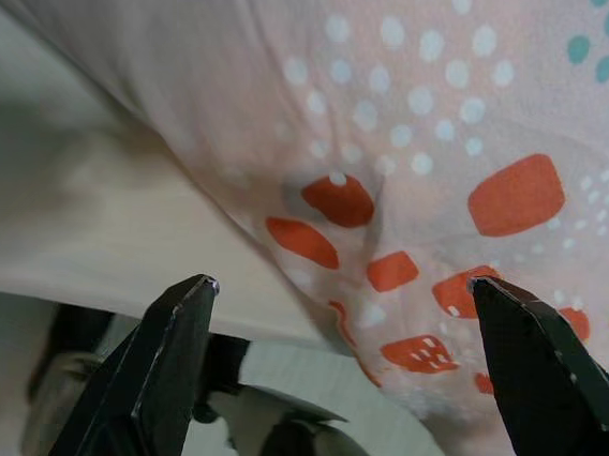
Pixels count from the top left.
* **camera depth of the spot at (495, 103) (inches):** 5.6
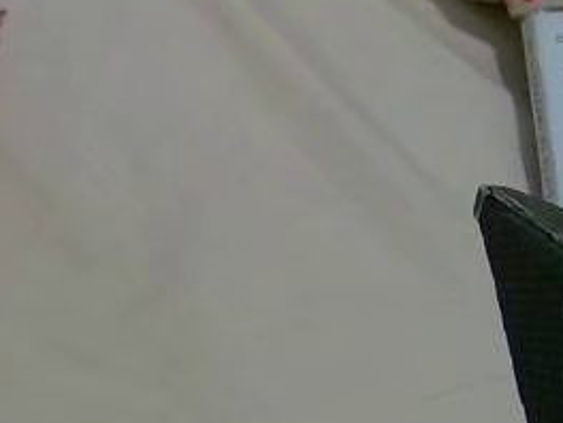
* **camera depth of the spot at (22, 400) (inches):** 11.1
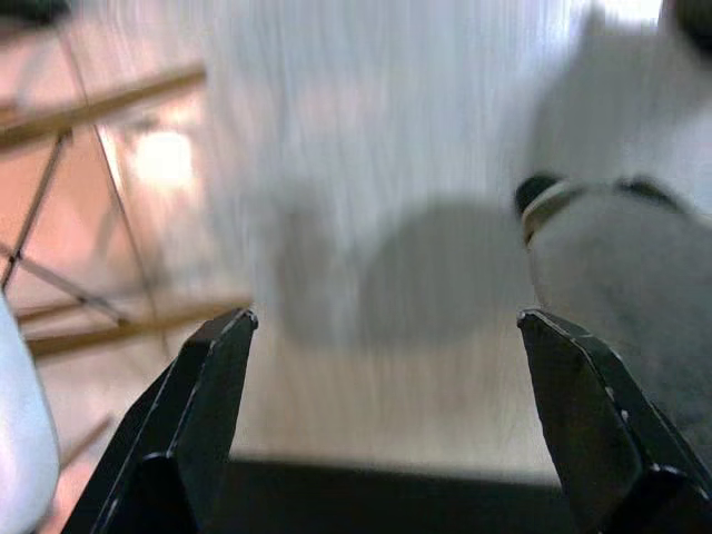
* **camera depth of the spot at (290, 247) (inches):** 28.6
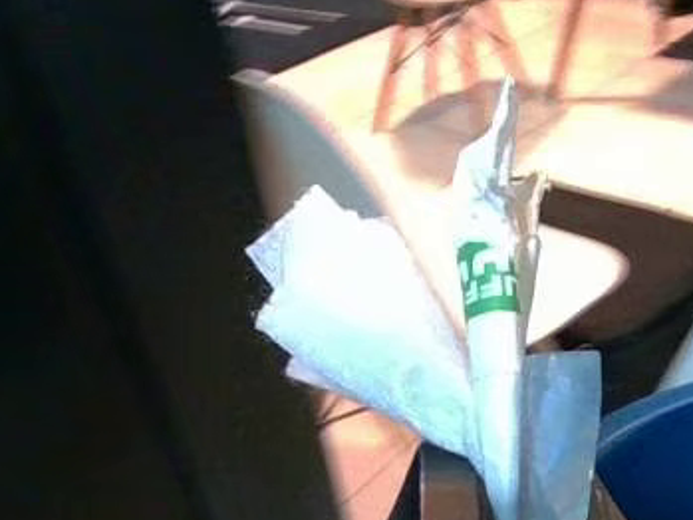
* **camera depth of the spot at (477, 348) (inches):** 3.7
